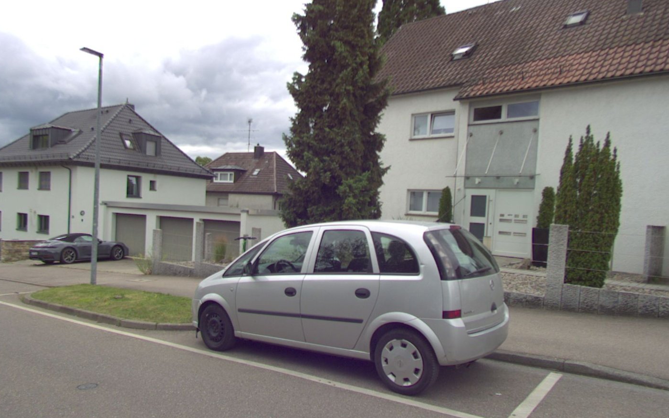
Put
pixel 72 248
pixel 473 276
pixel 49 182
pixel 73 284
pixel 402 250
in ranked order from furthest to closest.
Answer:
pixel 49 182 > pixel 72 248 > pixel 73 284 > pixel 402 250 > pixel 473 276

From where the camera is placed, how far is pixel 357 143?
12680 mm

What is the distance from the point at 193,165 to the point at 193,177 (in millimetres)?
1540

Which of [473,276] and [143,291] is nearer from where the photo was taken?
[473,276]

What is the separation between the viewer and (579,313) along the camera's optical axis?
26.4 feet

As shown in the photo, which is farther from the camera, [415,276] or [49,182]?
[49,182]

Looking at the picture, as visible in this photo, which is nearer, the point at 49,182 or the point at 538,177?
the point at 538,177

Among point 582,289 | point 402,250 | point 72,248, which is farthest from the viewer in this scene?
point 72,248

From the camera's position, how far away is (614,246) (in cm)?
954

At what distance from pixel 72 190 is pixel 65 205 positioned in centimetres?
111

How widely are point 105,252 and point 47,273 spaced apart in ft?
10.5

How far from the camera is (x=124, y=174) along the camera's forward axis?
3000cm

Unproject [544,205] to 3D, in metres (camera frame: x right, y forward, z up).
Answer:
(5.81, 13.98, 0.08)

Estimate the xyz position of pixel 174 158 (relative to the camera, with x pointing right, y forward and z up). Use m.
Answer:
(-11.98, 34.84, 3.70)

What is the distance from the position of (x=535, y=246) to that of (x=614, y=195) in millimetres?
5401

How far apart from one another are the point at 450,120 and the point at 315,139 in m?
6.60

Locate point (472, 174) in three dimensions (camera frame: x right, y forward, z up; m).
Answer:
(4.39, 15.83, 1.06)

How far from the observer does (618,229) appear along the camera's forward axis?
31.2 ft

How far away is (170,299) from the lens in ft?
31.9

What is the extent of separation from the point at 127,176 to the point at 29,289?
1830 centimetres

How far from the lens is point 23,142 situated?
35.6 meters

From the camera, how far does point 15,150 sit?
34647 millimetres

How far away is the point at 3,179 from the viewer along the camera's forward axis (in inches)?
1267
